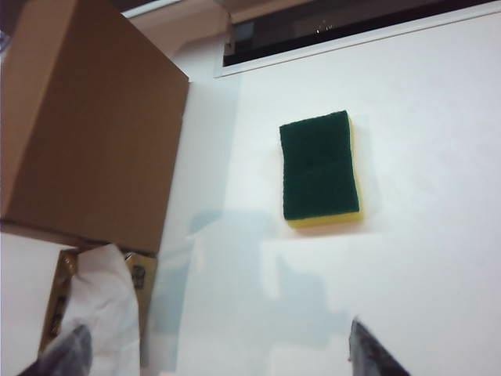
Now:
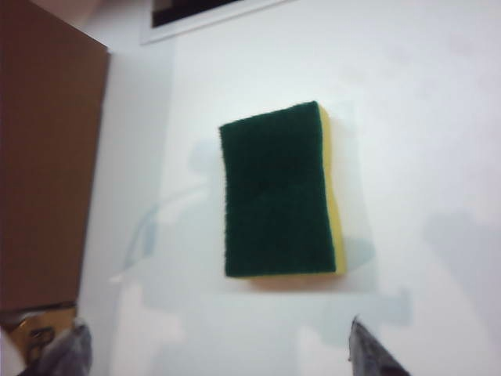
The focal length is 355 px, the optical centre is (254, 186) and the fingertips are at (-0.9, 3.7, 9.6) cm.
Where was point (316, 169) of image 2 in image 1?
[346, 152]
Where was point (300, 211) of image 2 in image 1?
[336, 176]
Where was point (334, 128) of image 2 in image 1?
[356, 131]
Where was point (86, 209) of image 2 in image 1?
[168, 188]
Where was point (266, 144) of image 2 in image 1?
[312, 137]
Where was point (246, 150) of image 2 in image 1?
[298, 141]
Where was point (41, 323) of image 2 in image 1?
[139, 262]
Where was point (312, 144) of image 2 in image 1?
[343, 137]
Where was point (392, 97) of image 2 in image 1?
[393, 111]
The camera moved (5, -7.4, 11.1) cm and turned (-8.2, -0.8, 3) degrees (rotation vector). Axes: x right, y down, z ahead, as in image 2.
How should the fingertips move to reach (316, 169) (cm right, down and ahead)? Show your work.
Match in image 1: (346, 152)
Lens distortion: small
Corrected for the turn = (346, 152) rotated by (8.2, 0.8, -3) degrees = (350, 94)
Shift in y = 94 - 169 = -75 px
Pixels from centre = 94 - 186 = -92 px
Depth = (focal length * move down - pixels from centre * move ahead) / shift = (355 * (-7.4) - (-92) * 11.1) / (-75) = (-2627 - (-1021.2)) / (-75) = -1605.8 / (-75) = 21.4 cm
Right of the camera = (x - centre x) * depth / focal length = (316 - 254) * 21.4 / 355 = 3.7 cm
Down from the camera = (y - centre y) * depth / focal length = (169 - 186) * 21.4 / 355 = -1.0 cm
Offset = (right, down, depth) - fingertips = (3.7, -1.0, 21.4) - (-0.9, 3.7, 9.6) = (4.6, -4.7, 11.8) cm
Between the fingers? no
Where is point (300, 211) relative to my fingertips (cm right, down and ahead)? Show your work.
Match in image 1: (336, 176)
Lens distortion: small
Corrected for the turn = (336, 176) rotated by (8.2, 0.8, -3) degrees = (341, 120)
Shift in y = 120 - 211 = -91 px
Pixels from centre = 120 - 186 = -66 px
Depth = (focal length * move down - pixels from centre * move ahead) / shift = (355 * (-7.4) - (-66) * 11.1) / (-91) = (-2627 - (-732.6)) / (-91) = -1894.4 / (-91) = 20.8 cm
Right of the camera = (x - centre x) * depth / focal length = (300 - 254) * 20.8 / 355 = 2.7 cm
Down from the camera = (y - centre y) * depth / focal length = (211 - 186) * 20.8 / 355 = 1.5 cm
Offset = (right, down, depth) - fingertips = (2.7, 1.5, 20.8) - (-0.9, 3.7, 9.6) = (3.6, -2.2, 11.2) cm
Between the fingers? no
